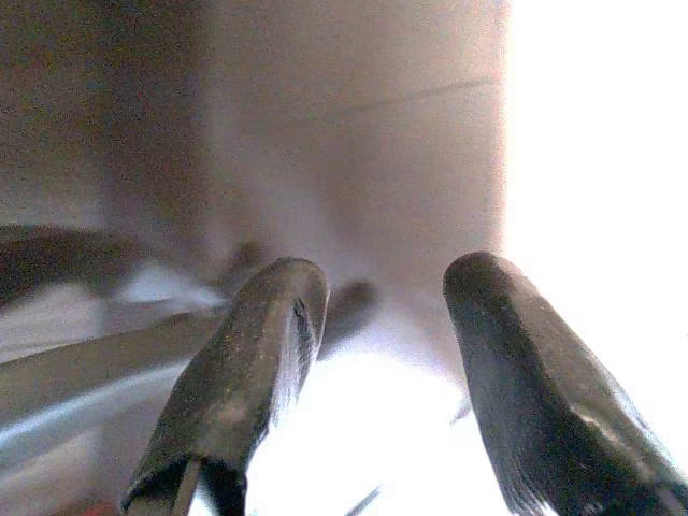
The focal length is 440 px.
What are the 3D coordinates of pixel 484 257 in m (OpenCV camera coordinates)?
(0.030, 0.000, 0.098)

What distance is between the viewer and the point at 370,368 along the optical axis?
67.0cm

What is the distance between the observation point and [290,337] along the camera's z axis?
0.071 m

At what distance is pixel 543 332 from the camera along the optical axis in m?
0.064

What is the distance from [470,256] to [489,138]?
0.561 m

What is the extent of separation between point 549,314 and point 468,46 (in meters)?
0.634

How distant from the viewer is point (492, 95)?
599 mm

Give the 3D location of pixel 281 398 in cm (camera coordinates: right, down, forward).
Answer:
(-1.0, 2.1, 6.5)

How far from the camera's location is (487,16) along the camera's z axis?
1.916 ft

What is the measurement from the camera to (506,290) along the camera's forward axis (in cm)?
7.2

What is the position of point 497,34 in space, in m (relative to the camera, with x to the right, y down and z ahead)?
(0.200, -0.301, 0.584)

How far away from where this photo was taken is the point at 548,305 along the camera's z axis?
0.237 feet

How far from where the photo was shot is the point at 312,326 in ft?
0.264

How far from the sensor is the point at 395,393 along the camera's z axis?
65.4 centimetres
